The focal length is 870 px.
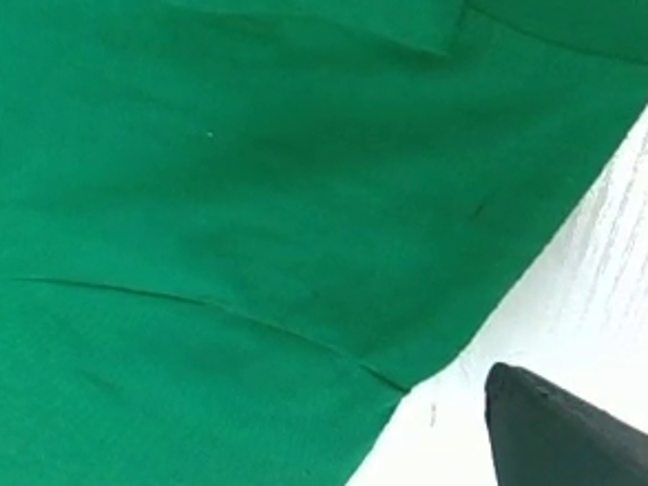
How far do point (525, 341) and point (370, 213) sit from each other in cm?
5.2

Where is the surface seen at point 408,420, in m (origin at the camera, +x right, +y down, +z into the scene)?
(0.022, 0.050, 0.237)

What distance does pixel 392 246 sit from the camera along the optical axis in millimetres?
224

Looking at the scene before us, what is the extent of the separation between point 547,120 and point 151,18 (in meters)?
0.104

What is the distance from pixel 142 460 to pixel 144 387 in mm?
25

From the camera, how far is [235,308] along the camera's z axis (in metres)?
0.234

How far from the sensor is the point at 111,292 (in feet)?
0.795

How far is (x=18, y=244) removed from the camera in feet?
0.803

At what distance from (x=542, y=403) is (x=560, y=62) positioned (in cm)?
10.5

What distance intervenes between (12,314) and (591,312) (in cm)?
16.5

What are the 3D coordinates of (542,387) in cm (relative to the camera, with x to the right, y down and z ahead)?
(3.3, 2.2, 13.2)

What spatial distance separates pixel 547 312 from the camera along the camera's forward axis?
223 mm

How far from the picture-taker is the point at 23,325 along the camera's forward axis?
25.2cm

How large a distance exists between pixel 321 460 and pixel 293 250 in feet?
0.207

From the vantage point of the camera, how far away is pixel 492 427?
14.9 centimetres

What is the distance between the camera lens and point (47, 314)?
9.80 inches

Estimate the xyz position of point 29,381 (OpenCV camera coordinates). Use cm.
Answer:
(-9.2, 4.3, 25.5)

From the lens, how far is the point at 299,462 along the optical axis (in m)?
0.245
